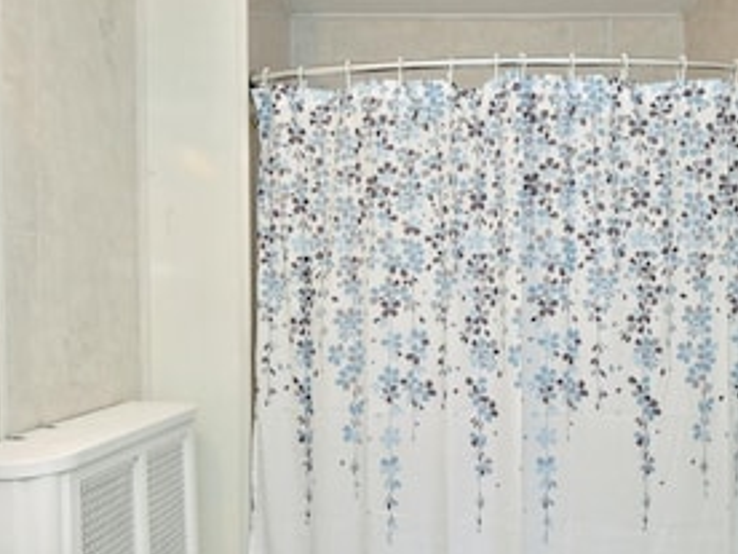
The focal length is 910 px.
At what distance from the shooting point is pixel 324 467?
2.43 metres

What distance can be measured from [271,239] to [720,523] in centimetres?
142

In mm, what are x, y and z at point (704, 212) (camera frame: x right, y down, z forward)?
(880, -166, 2351)

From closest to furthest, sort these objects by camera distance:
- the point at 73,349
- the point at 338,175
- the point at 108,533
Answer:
the point at 108,533
the point at 73,349
the point at 338,175

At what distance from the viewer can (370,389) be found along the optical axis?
7.86ft

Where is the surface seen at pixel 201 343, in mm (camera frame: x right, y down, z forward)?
(-456, 188, 2525)

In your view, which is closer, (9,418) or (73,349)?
(9,418)

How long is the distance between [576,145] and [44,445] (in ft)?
4.83

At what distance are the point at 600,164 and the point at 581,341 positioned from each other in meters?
0.46

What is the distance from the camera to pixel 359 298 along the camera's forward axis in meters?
2.41

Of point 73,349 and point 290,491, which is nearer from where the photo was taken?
point 73,349

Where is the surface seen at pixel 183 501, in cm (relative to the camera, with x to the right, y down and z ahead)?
(-45, 55, 221)

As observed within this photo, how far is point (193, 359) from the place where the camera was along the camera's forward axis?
252 cm

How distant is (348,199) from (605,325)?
75 centimetres

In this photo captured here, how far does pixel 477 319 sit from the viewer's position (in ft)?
7.77

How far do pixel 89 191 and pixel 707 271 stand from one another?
5.11ft

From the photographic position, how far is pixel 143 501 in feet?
6.28

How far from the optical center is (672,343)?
7.68 ft

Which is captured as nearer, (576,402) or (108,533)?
(108,533)

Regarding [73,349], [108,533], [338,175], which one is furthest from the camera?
[338,175]

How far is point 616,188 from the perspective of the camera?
2351mm

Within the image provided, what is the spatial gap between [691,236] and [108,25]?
5.20ft

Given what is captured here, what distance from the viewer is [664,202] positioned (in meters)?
2.35
